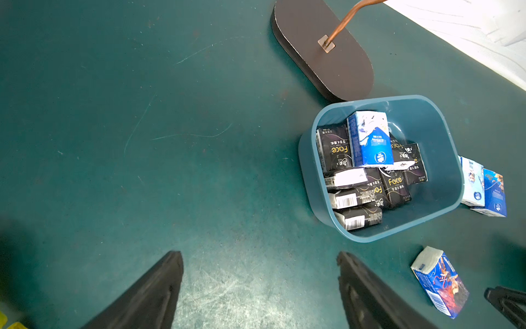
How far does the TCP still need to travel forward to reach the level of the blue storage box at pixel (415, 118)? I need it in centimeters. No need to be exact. 23
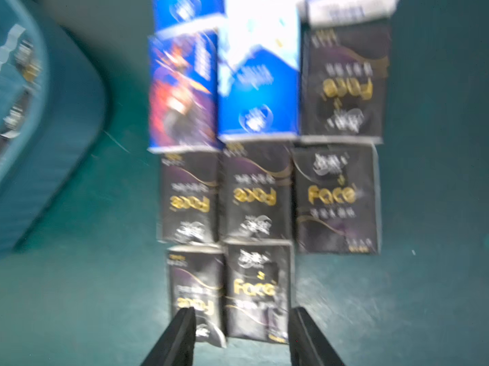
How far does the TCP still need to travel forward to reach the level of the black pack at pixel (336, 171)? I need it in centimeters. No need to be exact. 7
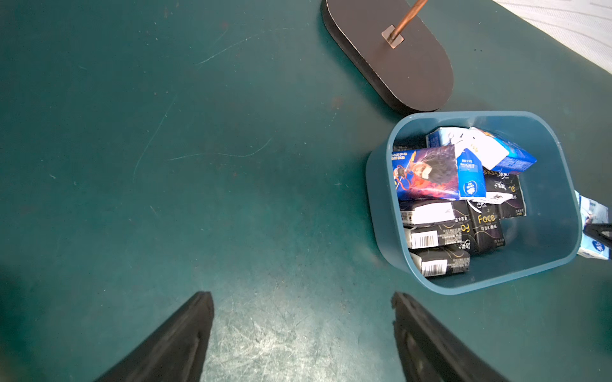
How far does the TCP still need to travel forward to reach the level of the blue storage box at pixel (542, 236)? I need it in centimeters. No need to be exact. 14
